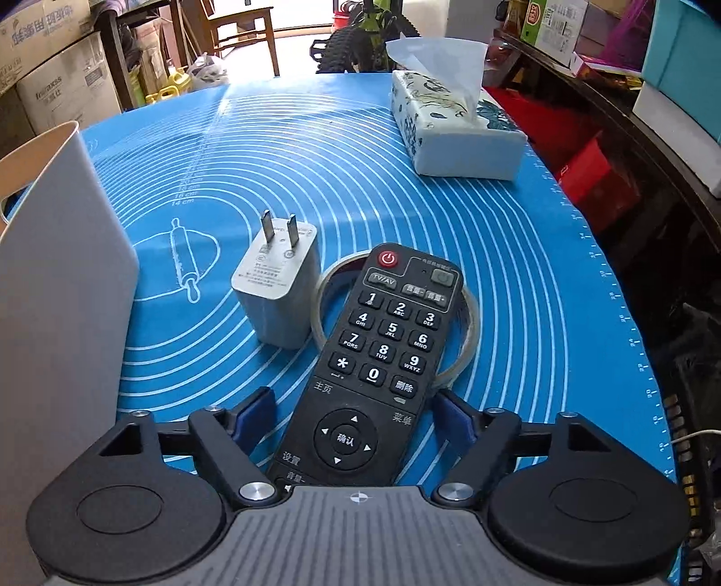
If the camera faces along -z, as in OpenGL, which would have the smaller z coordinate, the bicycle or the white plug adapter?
the bicycle
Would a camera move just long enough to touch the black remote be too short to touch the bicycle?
yes
